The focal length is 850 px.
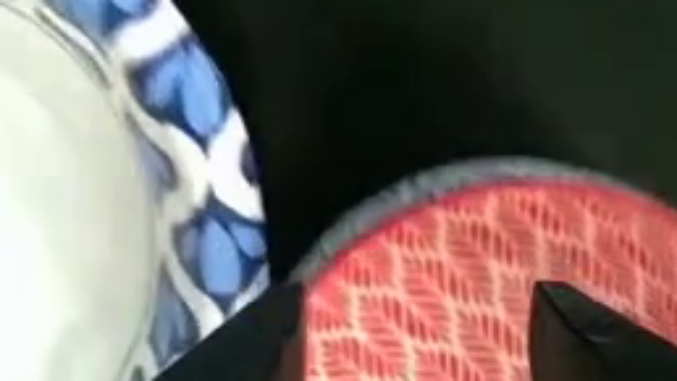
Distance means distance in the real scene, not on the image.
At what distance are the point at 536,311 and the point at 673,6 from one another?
0.141 meters

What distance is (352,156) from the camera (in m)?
0.225

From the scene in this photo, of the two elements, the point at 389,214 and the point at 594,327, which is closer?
the point at 594,327

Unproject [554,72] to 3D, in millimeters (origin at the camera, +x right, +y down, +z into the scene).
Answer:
(57, -31, 222)

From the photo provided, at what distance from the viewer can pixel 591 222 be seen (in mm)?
174

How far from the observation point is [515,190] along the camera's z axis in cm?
17.0

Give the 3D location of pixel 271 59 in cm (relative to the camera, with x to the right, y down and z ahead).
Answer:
(-1.7, -3.3, 21.7)

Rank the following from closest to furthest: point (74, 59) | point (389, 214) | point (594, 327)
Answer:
point (594, 327) < point (389, 214) < point (74, 59)

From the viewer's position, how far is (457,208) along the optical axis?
17.0 cm

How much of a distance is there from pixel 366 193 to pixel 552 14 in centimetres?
6.7

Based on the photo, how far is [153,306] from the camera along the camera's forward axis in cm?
20.8

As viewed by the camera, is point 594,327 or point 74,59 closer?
point 594,327

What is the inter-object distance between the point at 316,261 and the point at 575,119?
9.0 cm

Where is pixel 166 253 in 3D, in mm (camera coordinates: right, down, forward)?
(-40, 14, 200)

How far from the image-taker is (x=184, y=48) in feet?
0.572

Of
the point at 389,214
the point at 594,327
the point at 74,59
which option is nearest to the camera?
the point at 594,327

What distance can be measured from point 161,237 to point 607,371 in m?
0.137

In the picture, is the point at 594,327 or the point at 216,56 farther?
the point at 216,56

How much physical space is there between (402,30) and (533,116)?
0.042 meters

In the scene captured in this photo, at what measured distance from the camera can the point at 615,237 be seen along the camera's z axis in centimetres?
17.6

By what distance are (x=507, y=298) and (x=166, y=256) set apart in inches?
3.09

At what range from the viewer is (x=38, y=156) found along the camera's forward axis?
0.211m

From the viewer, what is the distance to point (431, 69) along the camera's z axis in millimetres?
220
